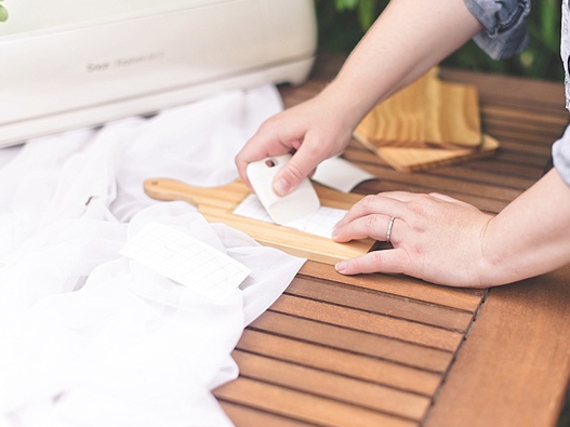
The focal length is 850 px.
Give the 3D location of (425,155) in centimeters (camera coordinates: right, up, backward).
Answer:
(21, 9, -129)

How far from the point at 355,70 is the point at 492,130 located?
320mm

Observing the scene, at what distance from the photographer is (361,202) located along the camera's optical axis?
105 centimetres

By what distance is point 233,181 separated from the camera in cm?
121

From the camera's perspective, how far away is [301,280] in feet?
3.28

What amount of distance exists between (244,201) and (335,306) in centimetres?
26

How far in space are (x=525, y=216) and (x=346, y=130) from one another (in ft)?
1.15

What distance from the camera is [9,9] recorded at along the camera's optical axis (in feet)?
4.00

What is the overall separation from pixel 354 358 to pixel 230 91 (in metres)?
0.68

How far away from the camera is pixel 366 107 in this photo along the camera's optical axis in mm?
1206

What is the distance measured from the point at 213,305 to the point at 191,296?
3cm

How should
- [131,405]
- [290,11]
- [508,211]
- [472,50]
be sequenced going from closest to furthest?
1. [131,405]
2. [508,211]
3. [290,11]
4. [472,50]

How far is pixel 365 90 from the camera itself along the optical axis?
1.20 metres

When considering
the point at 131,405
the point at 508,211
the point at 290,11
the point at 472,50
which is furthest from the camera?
the point at 472,50

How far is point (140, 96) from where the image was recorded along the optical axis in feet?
4.40

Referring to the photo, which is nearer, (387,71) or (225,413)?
(225,413)

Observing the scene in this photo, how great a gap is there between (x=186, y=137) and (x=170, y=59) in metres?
0.13

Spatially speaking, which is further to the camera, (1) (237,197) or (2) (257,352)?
(1) (237,197)

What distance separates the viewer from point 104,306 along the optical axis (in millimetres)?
892

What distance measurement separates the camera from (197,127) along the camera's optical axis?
1.33 metres

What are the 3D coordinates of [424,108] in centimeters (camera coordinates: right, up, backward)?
(23, 17, -141)

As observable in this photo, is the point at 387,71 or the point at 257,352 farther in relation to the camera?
the point at 387,71

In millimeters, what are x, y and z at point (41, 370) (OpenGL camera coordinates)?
(-231, -149, -809)
